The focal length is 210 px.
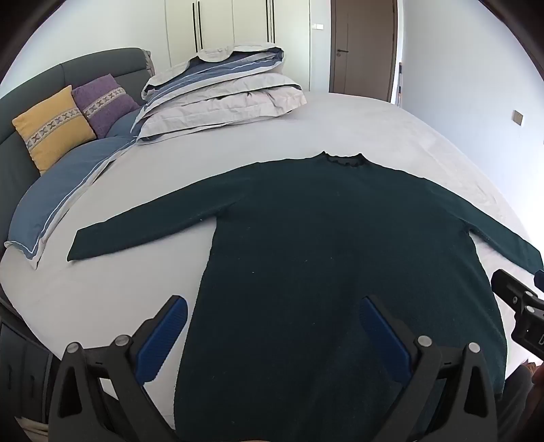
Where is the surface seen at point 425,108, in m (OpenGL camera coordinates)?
(1.546, 1.265, -1.380)

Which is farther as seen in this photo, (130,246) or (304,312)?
(130,246)

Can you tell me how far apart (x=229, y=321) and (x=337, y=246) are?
173 mm

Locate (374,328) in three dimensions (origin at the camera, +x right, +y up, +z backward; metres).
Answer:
(0.051, -0.047, -0.087)

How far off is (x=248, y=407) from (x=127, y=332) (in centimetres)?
18.2

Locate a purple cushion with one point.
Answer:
(104,104)

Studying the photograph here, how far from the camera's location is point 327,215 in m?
0.324

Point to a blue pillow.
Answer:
(58, 207)

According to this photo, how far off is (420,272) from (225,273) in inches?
10.73

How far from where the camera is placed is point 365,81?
1845 millimetres

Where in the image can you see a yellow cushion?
(51, 128)

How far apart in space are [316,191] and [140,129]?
2.603ft

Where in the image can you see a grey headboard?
(95, 66)

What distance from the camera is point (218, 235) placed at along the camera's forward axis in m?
0.305

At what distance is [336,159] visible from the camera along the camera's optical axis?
1.483 ft

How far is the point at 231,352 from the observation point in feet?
0.621

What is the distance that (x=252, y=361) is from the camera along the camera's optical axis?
182 millimetres

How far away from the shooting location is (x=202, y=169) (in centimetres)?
46.6

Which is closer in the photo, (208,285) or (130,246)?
(208,285)

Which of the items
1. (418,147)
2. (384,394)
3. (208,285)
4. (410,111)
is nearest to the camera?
(384,394)

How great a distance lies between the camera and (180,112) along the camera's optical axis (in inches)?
25.86
